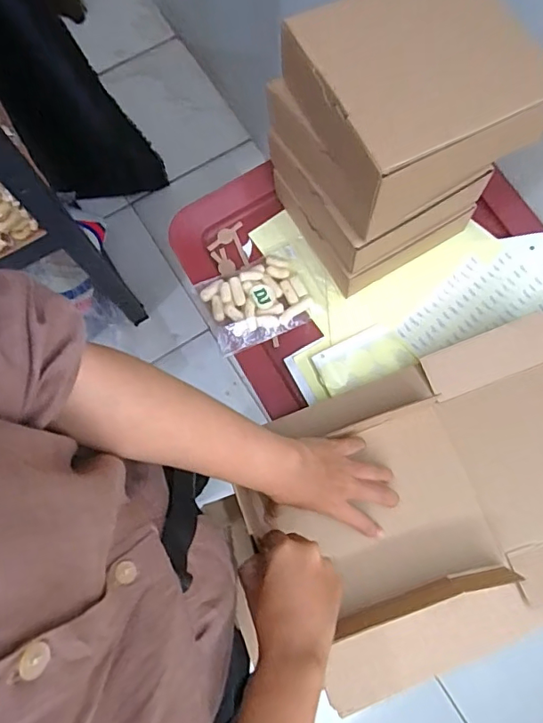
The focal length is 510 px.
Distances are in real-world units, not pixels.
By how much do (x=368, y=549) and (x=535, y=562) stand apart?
0.501ft

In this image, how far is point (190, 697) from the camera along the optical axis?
0.259 metres

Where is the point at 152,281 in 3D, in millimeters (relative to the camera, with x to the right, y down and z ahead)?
(-323, -219, 1397)

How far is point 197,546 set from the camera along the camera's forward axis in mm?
356

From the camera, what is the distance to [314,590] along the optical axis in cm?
37.4

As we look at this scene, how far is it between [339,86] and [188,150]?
1.277 metres

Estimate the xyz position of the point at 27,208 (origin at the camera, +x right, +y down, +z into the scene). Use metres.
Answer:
(-0.353, -0.222, 0.745)

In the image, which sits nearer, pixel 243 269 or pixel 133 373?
pixel 133 373

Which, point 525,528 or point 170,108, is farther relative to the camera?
point 170,108

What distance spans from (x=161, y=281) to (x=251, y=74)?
0.634 metres

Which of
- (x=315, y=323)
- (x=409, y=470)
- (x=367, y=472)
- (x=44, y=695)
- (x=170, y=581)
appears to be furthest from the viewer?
(x=315, y=323)

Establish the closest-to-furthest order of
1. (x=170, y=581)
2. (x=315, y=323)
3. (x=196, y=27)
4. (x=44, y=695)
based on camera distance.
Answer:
(x=44, y=695), (x=170, y=581), (x=315, y=323), (x=196, y=27)

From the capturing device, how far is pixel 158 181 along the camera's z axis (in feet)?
4.499

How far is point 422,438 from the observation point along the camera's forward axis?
508 mm

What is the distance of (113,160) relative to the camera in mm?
1293

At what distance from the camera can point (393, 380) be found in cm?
52.1

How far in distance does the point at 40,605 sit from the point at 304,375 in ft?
1.302

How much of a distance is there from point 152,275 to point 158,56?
740mm

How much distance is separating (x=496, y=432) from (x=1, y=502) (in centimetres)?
44.5

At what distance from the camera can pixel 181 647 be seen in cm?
26.4

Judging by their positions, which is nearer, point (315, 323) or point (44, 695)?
point (44, 695)

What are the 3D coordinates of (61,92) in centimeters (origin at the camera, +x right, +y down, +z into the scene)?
(-46.0, -59.4, 112.7)

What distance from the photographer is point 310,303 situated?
570 millimetres
